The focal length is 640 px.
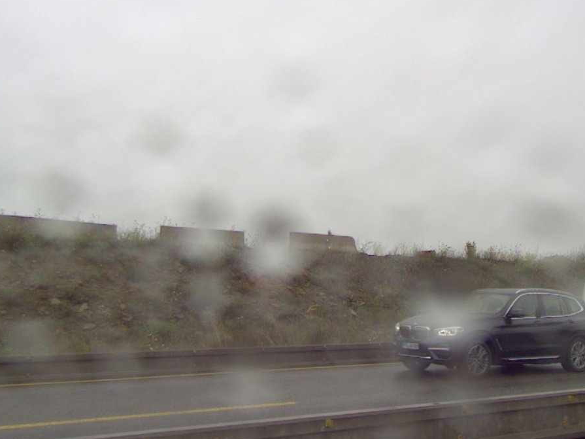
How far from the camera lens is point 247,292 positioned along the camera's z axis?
20775mm

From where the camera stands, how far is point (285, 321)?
19567 millimetres

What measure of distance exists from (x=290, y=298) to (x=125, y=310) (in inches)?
226

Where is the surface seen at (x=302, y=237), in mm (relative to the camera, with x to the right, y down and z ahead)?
(430, 796, 28008)

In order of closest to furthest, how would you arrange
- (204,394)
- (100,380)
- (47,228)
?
(204,394), (100,380), (47,228)

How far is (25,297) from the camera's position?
17173 mm

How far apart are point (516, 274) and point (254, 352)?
21.4m

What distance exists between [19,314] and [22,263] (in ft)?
6.90

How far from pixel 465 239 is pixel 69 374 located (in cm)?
2372

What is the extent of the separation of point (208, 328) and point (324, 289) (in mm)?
6836

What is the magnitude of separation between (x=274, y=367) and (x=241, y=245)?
1073 cm

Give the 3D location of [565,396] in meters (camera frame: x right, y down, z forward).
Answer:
(2.83, 1.76, 6.48)

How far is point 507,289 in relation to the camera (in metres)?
29.4

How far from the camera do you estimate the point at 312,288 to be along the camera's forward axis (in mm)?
22907

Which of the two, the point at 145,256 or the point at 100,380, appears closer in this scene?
the point at 100,380

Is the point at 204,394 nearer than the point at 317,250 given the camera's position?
Yes

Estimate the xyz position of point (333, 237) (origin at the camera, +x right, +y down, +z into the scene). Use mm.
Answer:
(1877, 794, 29046)

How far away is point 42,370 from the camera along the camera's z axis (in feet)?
35.9

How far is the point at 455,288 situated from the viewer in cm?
2806

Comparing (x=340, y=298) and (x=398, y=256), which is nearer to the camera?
(x=340, y=298)

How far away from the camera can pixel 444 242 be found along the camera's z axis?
101 feet

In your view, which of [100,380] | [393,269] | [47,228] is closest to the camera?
[100,380]

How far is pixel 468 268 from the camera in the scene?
3005 centimetres
